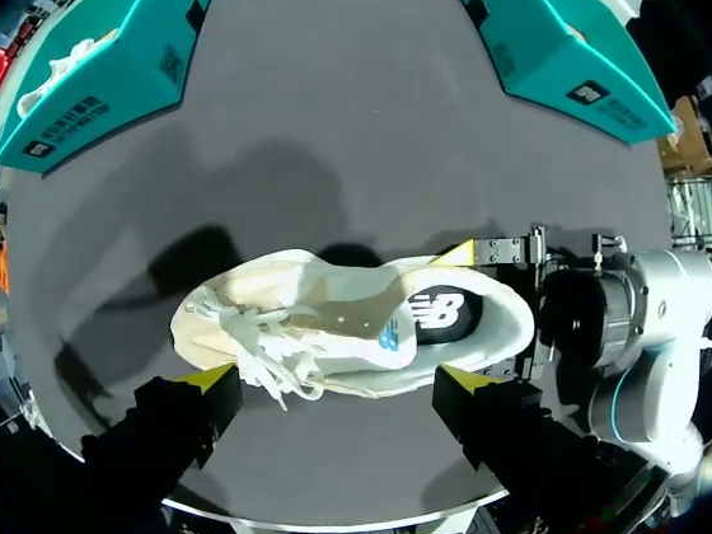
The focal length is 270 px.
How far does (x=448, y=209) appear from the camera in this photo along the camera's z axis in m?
0.253

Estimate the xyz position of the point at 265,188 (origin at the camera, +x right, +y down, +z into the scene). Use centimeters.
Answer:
(-8.6, -7.5, 24.0)

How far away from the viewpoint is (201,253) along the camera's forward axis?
0.239 metres

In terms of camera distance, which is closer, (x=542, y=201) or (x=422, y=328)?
(x=422, y=328)

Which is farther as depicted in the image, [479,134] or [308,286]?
[479,134]

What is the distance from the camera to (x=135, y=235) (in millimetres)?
231

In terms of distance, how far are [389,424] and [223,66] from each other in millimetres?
461

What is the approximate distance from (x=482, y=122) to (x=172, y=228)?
14.15 inches

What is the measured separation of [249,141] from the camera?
0.236 m

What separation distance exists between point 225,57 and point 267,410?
41.8 centimetres

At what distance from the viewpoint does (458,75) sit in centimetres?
24.5

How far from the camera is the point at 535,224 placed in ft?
0.856

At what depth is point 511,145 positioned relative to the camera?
0.832ft

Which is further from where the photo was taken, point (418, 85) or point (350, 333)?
point (418, 85)

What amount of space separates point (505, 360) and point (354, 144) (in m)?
0.242

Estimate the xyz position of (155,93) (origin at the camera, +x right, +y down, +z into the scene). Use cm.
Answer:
(-22.1, -19.6, 18.9)

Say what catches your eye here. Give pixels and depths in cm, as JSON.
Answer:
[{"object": "insole", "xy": [445, 314], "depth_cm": 21.5}]

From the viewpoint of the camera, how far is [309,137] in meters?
0.240
